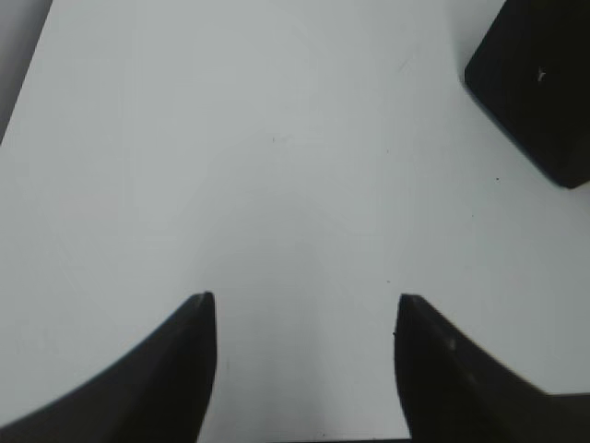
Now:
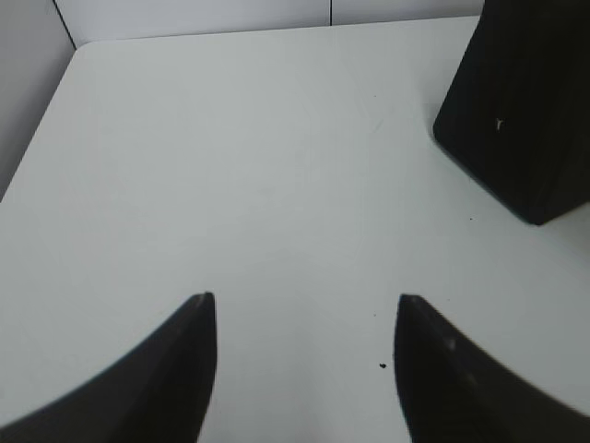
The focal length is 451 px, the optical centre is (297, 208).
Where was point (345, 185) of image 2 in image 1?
[363, 138]
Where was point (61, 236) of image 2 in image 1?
[65, 192]
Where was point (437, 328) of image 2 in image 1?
on the gripper
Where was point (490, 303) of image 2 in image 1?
[511, 278]
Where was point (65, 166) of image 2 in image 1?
[64, 110]
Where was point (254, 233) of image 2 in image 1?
[265, 194]
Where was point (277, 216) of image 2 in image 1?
[289, 174]
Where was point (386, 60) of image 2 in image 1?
out of view
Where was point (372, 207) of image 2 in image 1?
[392, 166]
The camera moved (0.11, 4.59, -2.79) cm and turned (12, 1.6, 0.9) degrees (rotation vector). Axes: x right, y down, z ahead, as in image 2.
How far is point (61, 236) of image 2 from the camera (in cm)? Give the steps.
Match in image 1: (65, 192)
Lens distortion: small
With the camera's turn undone = (65, 192) rotated by (-12, -1.6, -0.9) degrees = (46, 292)
Parallax in y = 292 − 236 = 56 px
Pixels from centre = 292 − 208 = 84 px
Depth = (focal length × move down − pixels from centre × move ahead) / parallax = (451 × 4.59 − 84 × (-2.79)) / 56 = (2070.09 − (-234.36)) / 56 = 2304.45 / 56 = 41.2 cm
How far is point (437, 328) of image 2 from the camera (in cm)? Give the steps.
Match in image 1: it moves with the camera, so can't triangulate
Depth ≈ 9.8 cm
